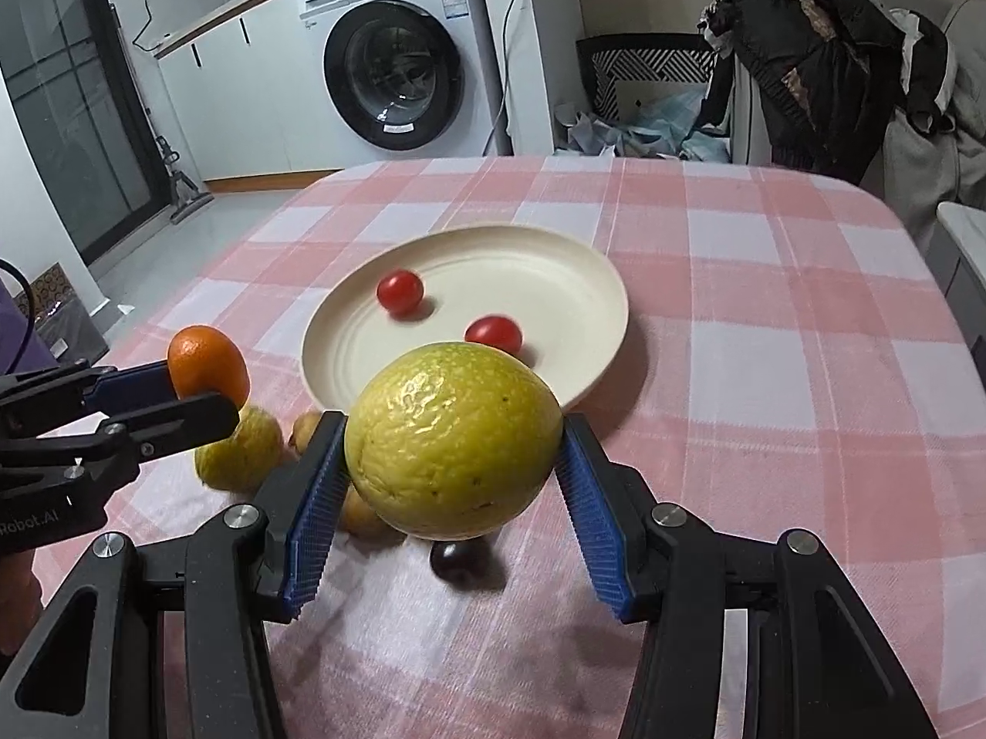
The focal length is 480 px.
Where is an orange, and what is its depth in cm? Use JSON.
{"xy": [206, 362], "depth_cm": 16.2}
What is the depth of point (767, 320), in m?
0.244
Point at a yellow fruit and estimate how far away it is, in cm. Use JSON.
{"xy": [454, 431], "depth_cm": 9.0}
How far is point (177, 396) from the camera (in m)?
0.179
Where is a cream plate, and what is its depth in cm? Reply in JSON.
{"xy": [566, 295], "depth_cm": 29.3}
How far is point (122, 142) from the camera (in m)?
1.787
